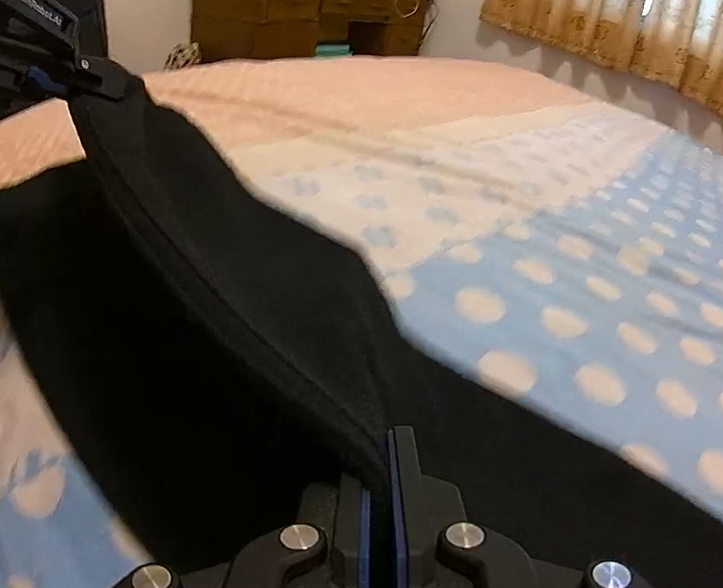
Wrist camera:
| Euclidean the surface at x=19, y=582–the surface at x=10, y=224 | 219 millimeters |
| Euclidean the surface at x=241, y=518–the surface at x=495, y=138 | 556 millimeters |
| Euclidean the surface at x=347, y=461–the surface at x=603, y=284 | 300 millimeters |
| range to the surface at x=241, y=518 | 146 millimeters |
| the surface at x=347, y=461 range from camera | 97 millimeters |
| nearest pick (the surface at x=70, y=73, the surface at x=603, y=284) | The surface at x=70, y=73 |
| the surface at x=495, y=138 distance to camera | 578 millimeters |
